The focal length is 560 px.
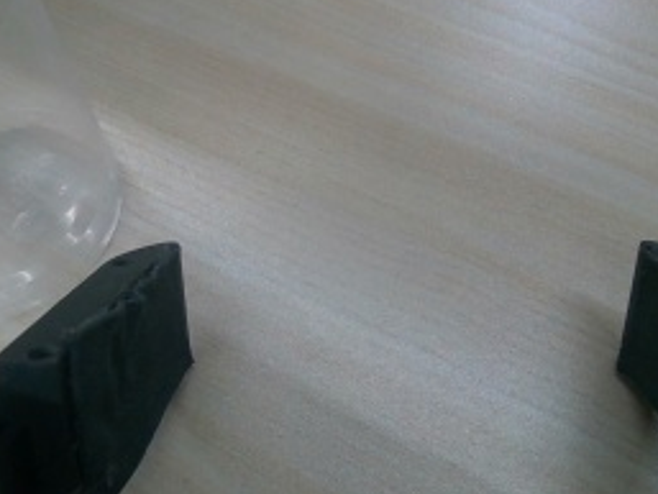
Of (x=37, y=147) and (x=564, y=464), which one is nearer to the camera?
(x=564, y=464)

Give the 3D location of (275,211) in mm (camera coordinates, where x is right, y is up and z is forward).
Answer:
(-11, 8, 118)

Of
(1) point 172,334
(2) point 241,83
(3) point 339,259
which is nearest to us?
(1) point 172,334

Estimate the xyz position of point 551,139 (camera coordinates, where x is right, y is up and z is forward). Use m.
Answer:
(0.051, 0.025, 0.124)

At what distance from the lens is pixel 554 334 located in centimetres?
10.4

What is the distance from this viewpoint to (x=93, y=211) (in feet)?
0.393

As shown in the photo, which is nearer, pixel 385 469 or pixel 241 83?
pixel 385 469

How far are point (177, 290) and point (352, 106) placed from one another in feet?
0.219

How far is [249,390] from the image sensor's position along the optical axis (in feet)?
0.333

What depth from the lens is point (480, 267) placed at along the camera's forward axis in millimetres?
110

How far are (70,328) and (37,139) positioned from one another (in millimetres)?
84

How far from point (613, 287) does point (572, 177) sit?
2.6 cm

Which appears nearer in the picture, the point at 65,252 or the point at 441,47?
the point at 65,252

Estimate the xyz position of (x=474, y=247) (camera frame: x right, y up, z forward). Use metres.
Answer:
(0.030, 0.000, 0.112)

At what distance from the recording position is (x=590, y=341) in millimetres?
103

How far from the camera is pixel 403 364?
0.335ft

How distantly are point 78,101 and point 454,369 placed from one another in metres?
0.106

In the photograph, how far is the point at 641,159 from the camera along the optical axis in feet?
0.395

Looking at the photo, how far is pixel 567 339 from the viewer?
10.3 centimetres

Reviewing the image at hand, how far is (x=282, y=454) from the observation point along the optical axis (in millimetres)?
96

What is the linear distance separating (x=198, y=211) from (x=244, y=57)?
0.045 metres

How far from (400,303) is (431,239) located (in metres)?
0.016

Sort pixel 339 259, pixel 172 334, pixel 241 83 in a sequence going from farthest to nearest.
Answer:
pixel 241 83, pixel 339 259, pixel 172 334
